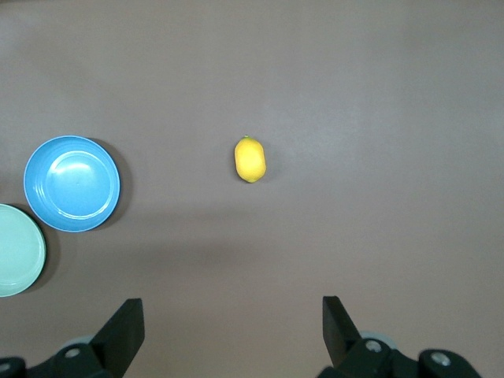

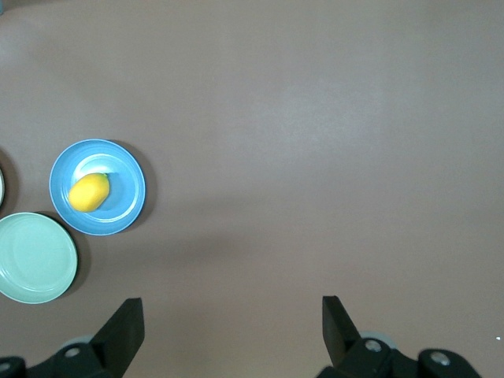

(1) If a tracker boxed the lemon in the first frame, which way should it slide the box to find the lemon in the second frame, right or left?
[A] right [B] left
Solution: B
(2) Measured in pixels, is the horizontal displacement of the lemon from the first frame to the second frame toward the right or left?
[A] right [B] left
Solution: B
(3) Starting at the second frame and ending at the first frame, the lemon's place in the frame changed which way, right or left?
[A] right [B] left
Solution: A
